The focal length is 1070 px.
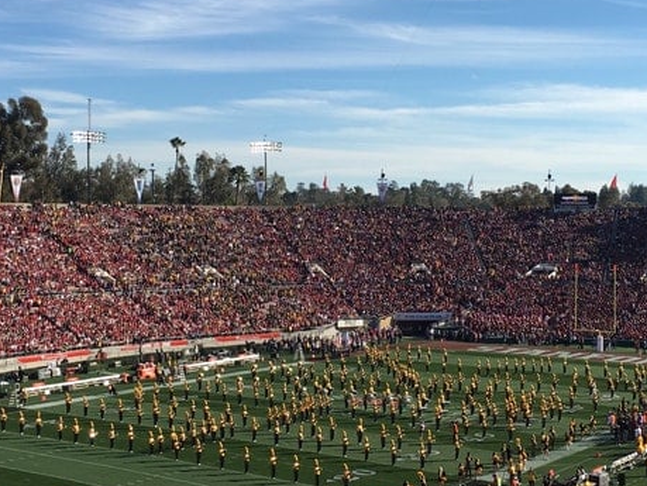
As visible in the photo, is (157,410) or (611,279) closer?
(157,410)

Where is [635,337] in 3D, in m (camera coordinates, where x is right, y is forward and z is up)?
(17.66, 60.59, -5.37)

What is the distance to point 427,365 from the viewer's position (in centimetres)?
5319

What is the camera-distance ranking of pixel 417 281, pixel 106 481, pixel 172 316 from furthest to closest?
pixel 417 281 > pixel 172 316 > pixel 106 481

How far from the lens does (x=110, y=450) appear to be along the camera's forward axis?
116 ft

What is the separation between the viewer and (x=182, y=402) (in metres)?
43.4

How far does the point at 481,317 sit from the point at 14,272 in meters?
28.2

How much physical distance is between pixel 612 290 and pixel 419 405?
32152 millimetres

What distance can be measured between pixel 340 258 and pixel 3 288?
2637 centimetres

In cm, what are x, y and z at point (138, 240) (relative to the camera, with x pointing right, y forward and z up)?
(-1255, 7269, 17)

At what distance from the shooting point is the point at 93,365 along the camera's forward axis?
52.7 metres

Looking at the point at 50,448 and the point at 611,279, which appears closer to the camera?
the point at 50,448

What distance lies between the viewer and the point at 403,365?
5113 centimetres

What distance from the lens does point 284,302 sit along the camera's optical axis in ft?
225

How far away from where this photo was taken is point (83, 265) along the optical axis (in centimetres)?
6623

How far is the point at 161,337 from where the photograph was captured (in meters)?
58.4

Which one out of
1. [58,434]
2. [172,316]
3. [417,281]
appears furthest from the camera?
[417,281]

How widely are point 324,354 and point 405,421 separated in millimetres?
16552

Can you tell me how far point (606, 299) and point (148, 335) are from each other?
96.8ft

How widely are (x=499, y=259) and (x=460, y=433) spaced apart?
41527mm

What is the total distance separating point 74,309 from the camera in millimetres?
59687

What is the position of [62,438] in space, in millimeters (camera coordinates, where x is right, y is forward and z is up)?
(-9067, 37072, -6819)

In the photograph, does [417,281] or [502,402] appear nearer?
[502,402]
